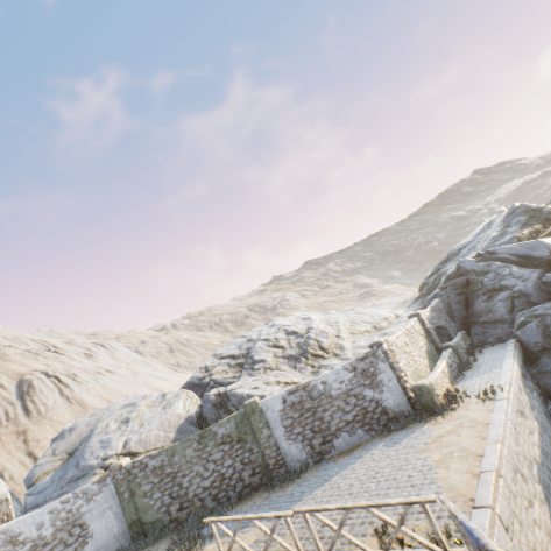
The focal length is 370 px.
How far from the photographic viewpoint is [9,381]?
42406mm

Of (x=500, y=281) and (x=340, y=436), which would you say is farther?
(x=500, y=281)

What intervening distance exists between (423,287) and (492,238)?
938 centimetres

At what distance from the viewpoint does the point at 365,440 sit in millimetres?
15583

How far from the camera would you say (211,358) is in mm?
27852

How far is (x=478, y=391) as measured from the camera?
1547 cm

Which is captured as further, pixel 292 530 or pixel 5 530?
pixel 5 530

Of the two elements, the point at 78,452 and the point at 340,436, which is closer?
the point at 340,436

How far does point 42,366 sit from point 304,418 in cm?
4599

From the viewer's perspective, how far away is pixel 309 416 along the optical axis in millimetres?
15773

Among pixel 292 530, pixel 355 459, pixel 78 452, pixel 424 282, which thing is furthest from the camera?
pixel 424 282

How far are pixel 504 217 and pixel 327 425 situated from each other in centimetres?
2156

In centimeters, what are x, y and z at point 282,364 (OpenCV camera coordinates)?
(28, 542, 2329)

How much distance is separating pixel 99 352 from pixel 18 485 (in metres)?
49.3

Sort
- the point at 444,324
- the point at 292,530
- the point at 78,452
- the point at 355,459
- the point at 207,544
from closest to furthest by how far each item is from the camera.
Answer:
1. the point at 292,530
2. the point at 207,544
3. the point at 355,459
4. the point at 78,452
5. the point at 444,324

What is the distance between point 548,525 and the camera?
410 inches

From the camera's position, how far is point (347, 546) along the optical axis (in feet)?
30.4

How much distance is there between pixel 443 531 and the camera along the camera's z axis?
842 cm

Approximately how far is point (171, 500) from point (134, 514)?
162 cm

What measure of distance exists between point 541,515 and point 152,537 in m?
13.2

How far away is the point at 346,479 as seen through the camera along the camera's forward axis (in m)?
12.9

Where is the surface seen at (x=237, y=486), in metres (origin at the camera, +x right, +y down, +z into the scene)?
(-1.66, 8.53, 15.40)

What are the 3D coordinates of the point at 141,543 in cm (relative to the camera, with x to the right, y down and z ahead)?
(-536, 1055, 1471)
